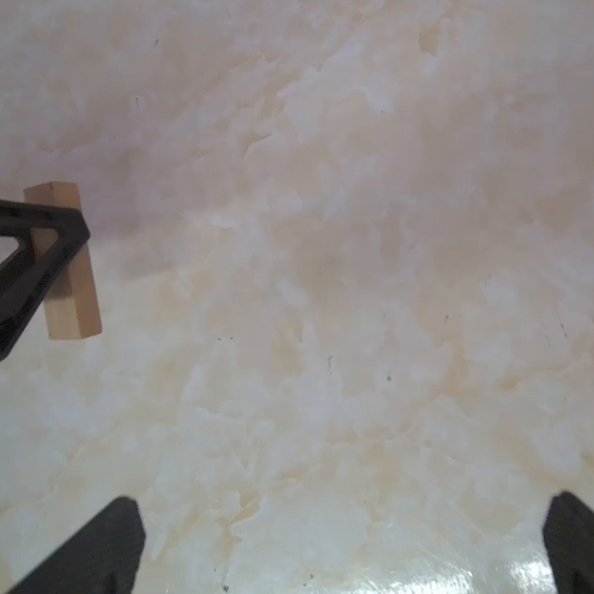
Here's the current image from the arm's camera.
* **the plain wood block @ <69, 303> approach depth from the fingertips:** 13 cm
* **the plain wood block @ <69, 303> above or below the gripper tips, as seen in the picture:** Above
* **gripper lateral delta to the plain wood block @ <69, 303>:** Left 14 cm
